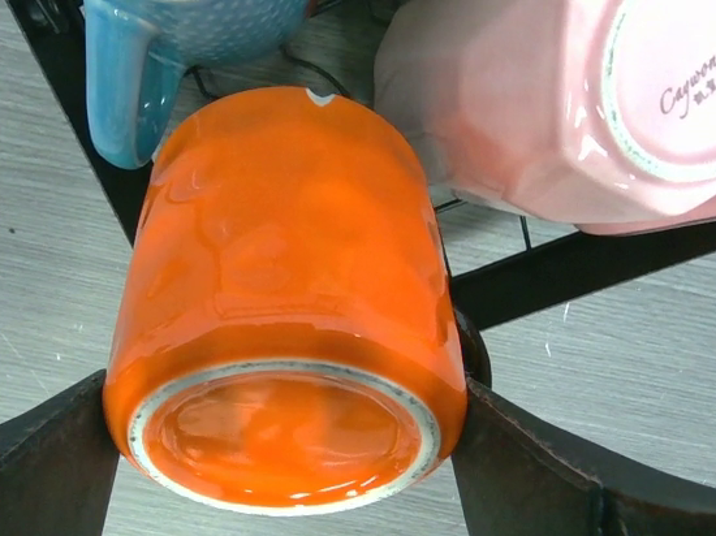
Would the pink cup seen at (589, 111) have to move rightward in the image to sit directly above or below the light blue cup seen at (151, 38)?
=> no
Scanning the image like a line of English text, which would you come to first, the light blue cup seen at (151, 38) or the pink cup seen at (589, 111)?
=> the light blue cup
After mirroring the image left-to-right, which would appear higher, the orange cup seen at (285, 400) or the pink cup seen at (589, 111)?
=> the pink cup
